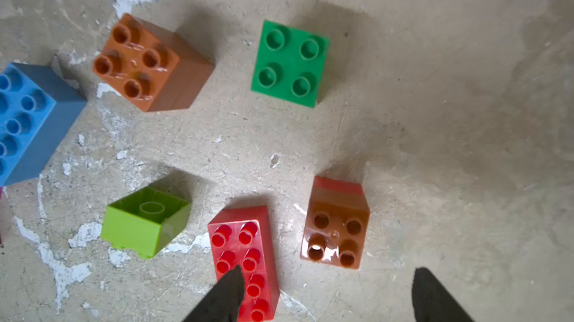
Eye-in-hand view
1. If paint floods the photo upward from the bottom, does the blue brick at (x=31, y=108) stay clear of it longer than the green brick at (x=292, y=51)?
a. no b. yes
a
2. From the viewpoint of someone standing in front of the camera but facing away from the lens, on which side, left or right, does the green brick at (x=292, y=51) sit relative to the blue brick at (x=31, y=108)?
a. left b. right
b
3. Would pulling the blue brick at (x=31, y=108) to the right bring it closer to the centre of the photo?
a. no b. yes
b
